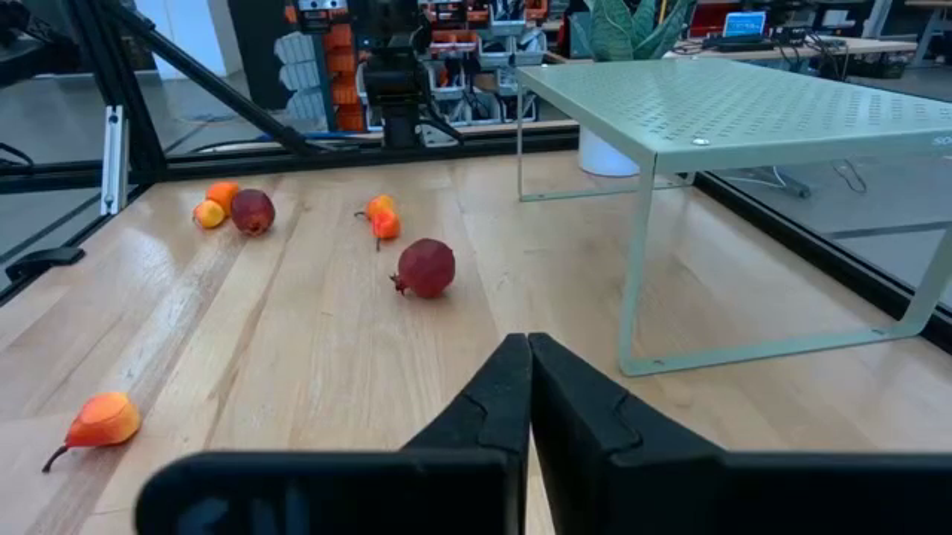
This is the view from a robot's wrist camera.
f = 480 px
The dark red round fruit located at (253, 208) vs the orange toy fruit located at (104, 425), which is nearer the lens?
The orange toy fruit.
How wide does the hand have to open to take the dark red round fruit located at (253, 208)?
1.8 inches.
